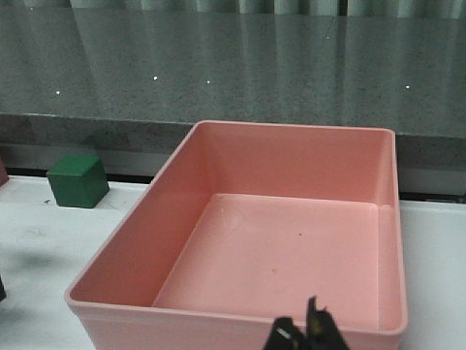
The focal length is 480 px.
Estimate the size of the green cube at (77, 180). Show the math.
Real span ≈ 7.0 cm
Edges: (70, 156), (86, 206)
Apparent span = √((86 - 70)² + (206 - 156)²) = 52 px
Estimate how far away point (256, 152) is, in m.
0.58
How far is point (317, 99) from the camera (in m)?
0.66
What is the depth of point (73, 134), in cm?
62.6
